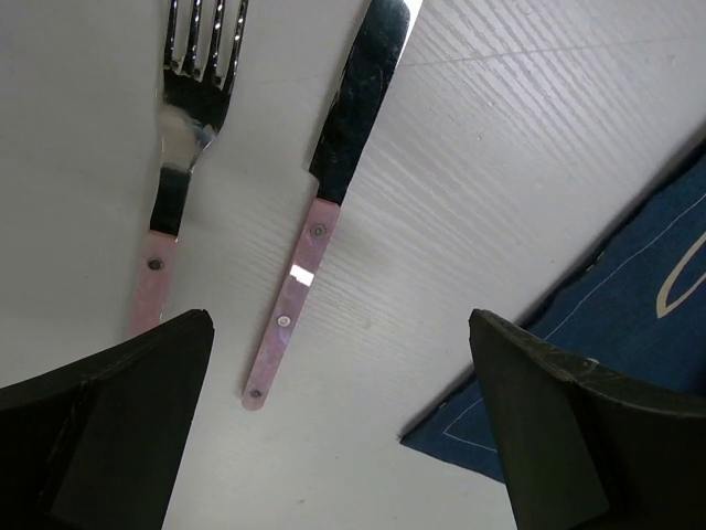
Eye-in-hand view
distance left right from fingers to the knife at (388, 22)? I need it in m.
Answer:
0.017 m to the right
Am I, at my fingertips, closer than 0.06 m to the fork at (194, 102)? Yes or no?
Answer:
No
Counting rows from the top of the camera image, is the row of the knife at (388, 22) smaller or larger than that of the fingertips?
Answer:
Smaller
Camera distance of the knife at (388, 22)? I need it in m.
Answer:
0.144 m
